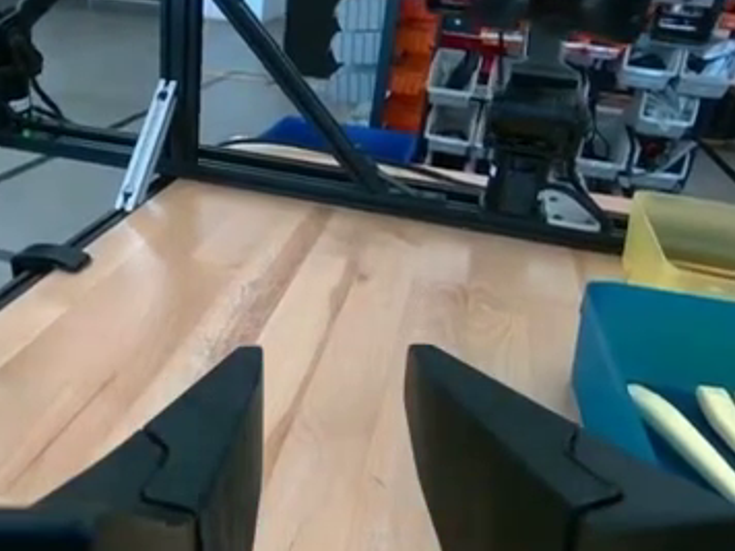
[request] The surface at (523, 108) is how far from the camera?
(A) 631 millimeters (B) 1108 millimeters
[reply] (A) 631 millimeters
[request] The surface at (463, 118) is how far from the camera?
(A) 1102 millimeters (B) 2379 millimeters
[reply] (B) 2379 millimeters
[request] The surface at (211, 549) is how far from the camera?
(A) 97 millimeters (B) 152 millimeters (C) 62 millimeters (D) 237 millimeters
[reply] (C) 62 millimeters
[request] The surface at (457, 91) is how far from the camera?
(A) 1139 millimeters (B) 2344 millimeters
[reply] (B) 2344 millimeters
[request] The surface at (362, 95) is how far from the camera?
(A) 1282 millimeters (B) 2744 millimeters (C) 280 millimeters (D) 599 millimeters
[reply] (B) 2744 millimeters
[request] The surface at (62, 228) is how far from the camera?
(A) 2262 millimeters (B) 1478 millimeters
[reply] (A) 2262 millimeters
